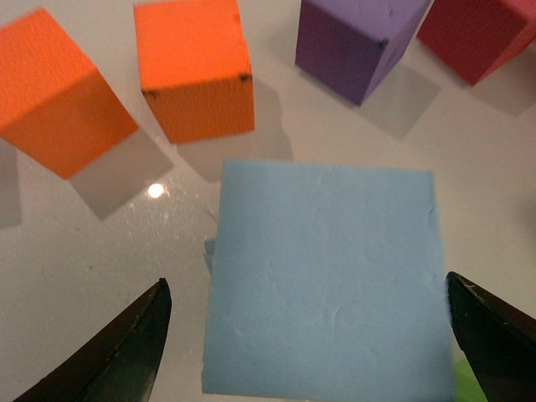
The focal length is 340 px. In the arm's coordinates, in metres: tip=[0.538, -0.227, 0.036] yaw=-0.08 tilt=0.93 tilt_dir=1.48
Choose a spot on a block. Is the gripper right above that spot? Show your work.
Block: at (62, 116)
Where the gripper would land: (296, 276)
Offset right in the picture ≈ -0.118 m
Offset up in the picture ≈ 0.091 m
Picture right, in the arm's axes = (cos(yaw), sin(yaw)) = (cos(-0.08), sin(-0.08)) = (0.997, -0.080)
Picture up, in the arm's axes = (-sin(yaw), cos(yaw)) = (0.080, 0.997)
Move = offset right × picture right + offset up × picture up = -0.118 × (0.997, -0.080) + 0.091 × (0.080, 0.997) = (-0.110, 0.100) m
Target = tip + move = (0.538, -0.227) + (-0.110, 0.100) = (0.428, -0.127) m
Distance to move = √((-0.110)² + 0.100²) = 0.149 m
Lined up (within 0.02 m)? 0.149 ≥ 0.02, so no
